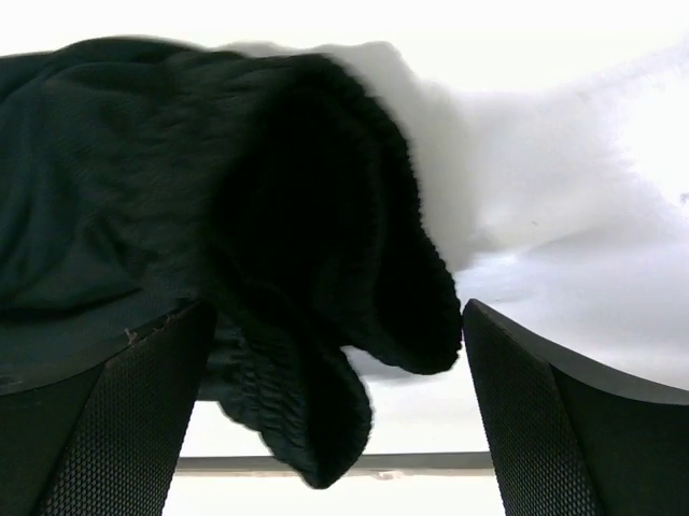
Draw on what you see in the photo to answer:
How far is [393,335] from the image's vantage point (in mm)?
154

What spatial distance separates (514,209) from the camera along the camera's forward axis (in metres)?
0.158

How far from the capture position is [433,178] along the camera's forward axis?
161 millimetres

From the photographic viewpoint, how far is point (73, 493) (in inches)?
3.03

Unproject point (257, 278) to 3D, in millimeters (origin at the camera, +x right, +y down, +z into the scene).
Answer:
(-33, 8, 146)

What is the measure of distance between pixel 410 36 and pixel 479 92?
3.0cm

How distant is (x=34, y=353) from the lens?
0.749 feet

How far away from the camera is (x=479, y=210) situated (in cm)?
16.1

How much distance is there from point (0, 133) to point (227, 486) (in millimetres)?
263

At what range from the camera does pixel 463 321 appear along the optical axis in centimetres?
15.0

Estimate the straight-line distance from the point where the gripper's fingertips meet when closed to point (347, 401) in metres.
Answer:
0.037

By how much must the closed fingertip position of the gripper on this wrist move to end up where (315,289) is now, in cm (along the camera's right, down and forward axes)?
(-0.8, -0.6, 0.9)

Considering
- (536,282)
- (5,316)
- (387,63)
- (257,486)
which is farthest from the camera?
(257,486)

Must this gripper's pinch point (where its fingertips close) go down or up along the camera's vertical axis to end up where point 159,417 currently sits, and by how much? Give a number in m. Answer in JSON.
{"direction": "down", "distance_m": 0.023}

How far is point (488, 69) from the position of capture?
0.454ft

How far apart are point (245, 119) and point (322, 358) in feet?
0.279

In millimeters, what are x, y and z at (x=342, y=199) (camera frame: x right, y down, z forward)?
(-4, -20, 151)

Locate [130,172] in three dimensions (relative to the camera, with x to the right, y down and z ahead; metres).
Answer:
(-0.082, -0.030, 0.153)

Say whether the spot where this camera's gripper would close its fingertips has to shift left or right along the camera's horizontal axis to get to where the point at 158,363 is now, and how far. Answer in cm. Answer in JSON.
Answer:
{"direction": "left", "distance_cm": 4.4}

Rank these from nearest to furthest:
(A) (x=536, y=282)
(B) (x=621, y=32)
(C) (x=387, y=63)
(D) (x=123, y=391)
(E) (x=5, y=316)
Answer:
(D) (x=123, y=391) < (B) (x=621, y=32) < (C) (x=387, y=63) < (A) (x=536, y=282) < (E) (x=5, y=316)

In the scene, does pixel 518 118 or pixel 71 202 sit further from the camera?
pixel 71 202

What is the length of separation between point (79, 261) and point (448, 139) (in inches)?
7.05

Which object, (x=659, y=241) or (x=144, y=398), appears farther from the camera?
(x=659, y=241)

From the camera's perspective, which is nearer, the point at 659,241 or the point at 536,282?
the point at 659,241

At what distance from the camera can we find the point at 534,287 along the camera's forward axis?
0.170 meters

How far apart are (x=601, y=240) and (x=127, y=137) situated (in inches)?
7.05

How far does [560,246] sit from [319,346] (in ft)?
0.320
